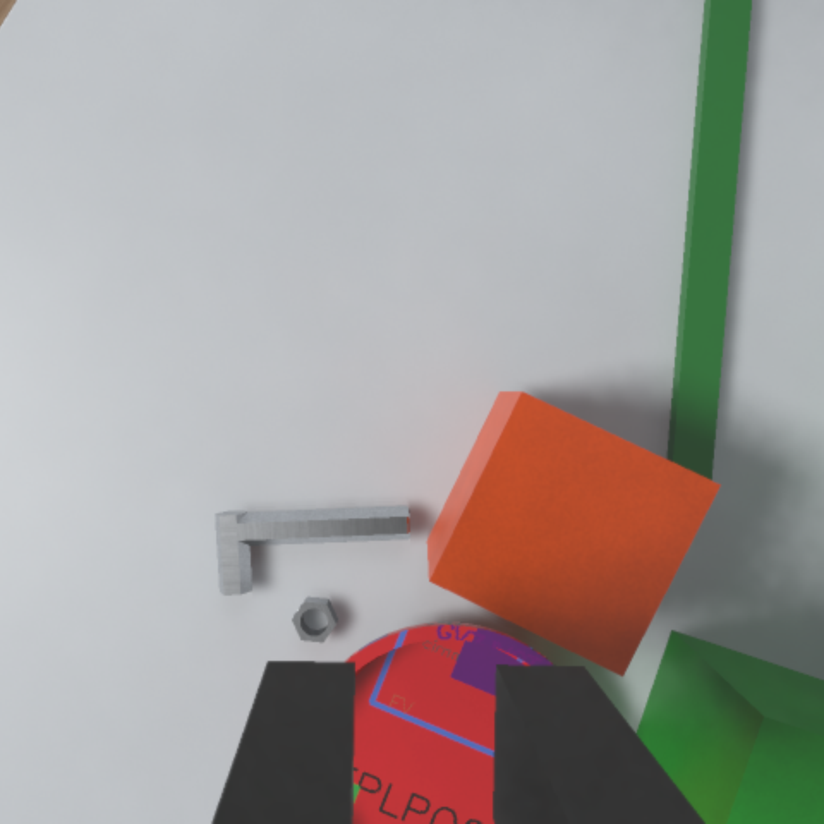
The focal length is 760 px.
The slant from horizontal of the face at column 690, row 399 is 0°.
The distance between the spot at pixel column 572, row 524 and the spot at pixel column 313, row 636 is 7.4 cm.
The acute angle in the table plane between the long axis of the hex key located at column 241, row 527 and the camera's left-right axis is 3°.
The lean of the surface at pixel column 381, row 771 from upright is 90°.
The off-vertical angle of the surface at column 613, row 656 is 90°.
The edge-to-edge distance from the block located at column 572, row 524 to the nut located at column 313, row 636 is 2.9 cm.
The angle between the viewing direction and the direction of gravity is 1°.
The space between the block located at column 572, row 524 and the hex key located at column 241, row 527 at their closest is 0.4 cm.
